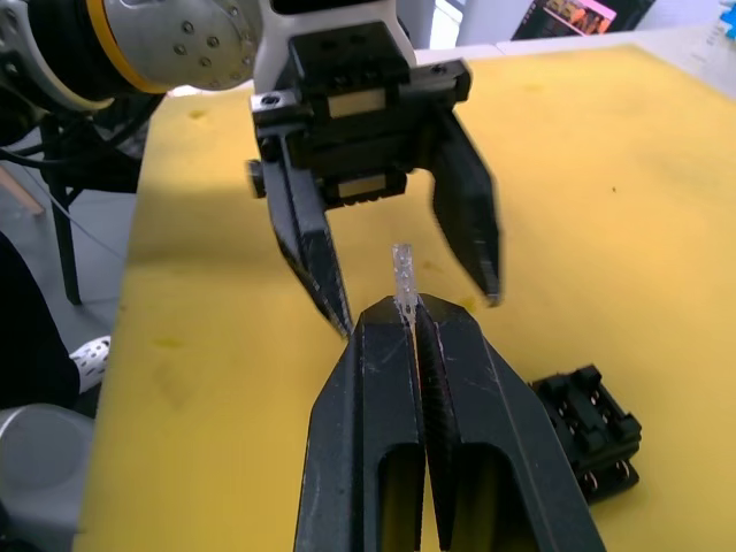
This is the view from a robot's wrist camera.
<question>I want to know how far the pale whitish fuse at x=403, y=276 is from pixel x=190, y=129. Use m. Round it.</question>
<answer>Roughly 0.34 m in a straight line.</answer>
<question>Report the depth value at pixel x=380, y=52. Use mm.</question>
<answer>Looks like 154 mm.</answer>
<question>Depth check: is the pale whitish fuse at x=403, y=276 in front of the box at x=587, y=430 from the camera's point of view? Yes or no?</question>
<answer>yes</answer>
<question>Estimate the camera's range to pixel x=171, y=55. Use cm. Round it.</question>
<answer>That's 21 cm.</answer>
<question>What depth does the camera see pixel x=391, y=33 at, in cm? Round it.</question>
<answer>Around 16 cm.</answer>
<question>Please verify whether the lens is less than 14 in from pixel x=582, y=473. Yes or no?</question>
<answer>yes</answer>
